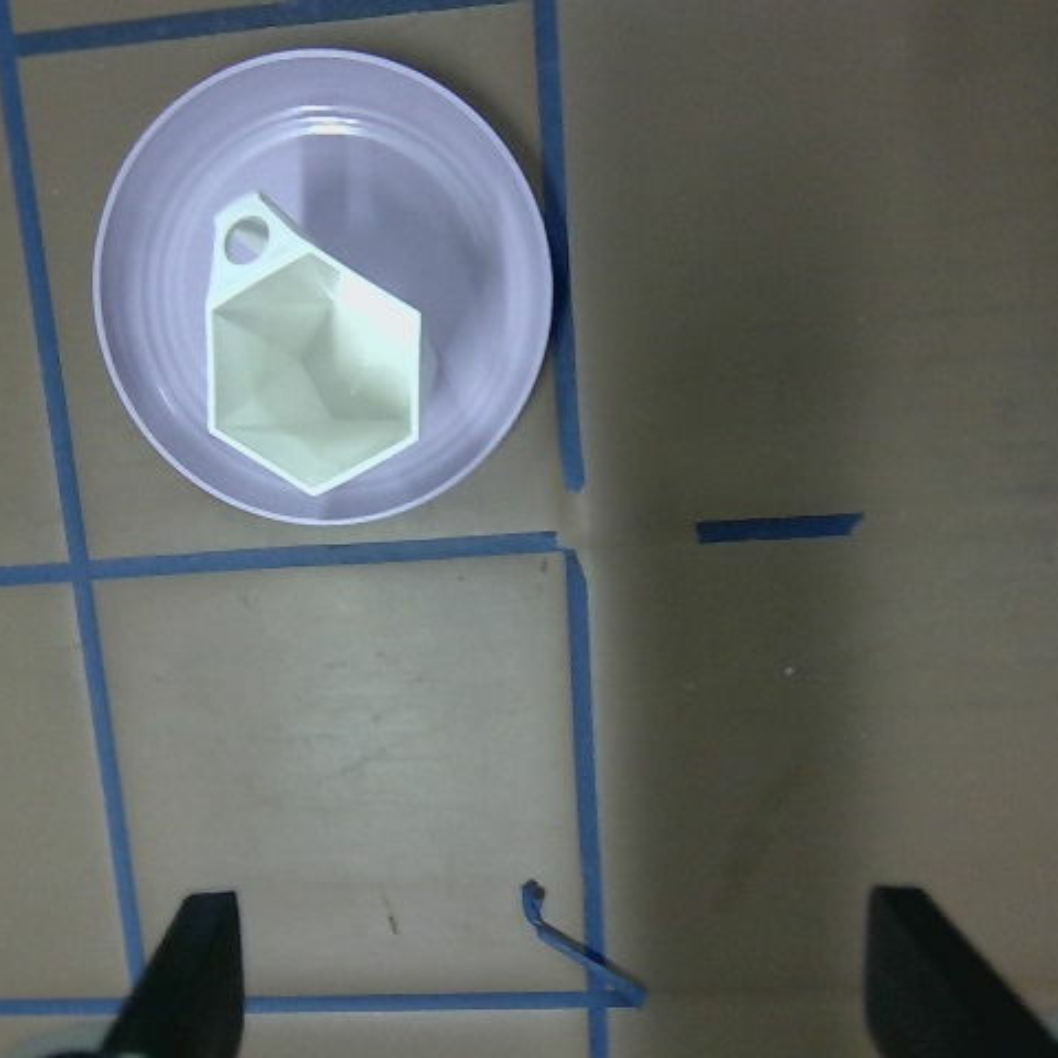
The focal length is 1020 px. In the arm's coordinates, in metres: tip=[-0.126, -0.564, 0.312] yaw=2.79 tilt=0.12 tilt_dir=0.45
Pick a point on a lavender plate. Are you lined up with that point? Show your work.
Lavender plate: at (369, 153)
Spot straight below the gripper: (565, 523)
Offset right in the image ≈ -0.086 m
Offset up in the image ≈ 0.164 m
Image right, in the arm's axes = (cos(yaw), sin(yaw)) = (cos(2.79), sin(2.79)) = (-0.939, 0.344)
Image up, in the arm's axes = (-sin(yaw), cos(yaw)) = (-0.344, -0.939)
Move = offset right · image right + offset up · image up = -0.086 · (-0.939, 0.344) + 0.164 · (-0.344, -0.939) = (0.024, -0.184) m
New position = tip + move = (-0.126, -0.564) + (0.024, -0.184) = (-0.102, -0.748) m
Length of the move = √(0.024² + (-0.184)²) = 0.186 m
Lined up (within 0.02 m)? 0.186 ≥ 0.02, so no
